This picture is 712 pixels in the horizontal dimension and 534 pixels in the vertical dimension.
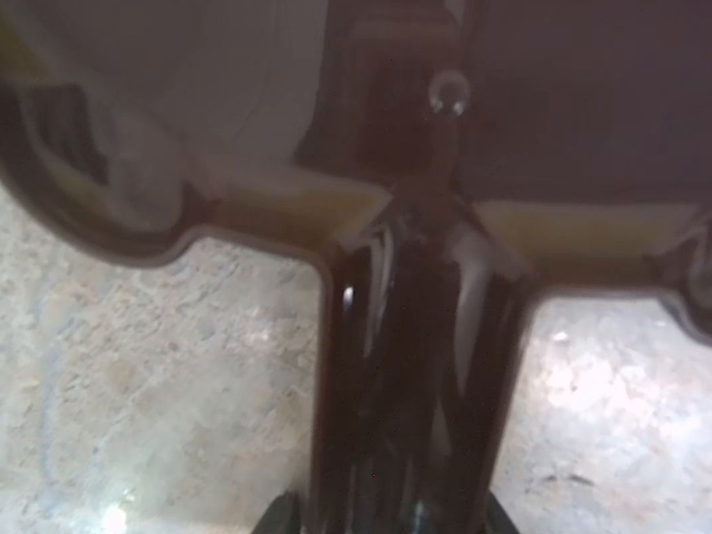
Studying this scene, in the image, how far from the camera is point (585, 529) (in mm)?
91

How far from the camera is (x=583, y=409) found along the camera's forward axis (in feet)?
0.272

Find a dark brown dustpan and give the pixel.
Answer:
(662, 41)

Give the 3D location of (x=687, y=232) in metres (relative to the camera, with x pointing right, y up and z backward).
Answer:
(0.057, 0.005, -0.073)

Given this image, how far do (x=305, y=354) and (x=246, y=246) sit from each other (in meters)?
0.022

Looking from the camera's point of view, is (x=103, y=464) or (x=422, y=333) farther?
(x=103, y=464)

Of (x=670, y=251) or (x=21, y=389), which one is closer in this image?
(x=670, y=251)

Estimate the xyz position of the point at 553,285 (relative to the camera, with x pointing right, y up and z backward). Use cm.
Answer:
(3.5, -0.3, -7.8)

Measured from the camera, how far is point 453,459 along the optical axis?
0.085m

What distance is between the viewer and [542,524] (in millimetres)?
92

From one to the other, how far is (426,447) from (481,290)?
0.030 metres

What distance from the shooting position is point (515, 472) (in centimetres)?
8.9

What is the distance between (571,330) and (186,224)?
2.84 inches

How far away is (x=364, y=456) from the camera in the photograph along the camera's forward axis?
8.8cm

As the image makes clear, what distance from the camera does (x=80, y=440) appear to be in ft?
0.325

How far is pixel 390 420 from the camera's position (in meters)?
0.085
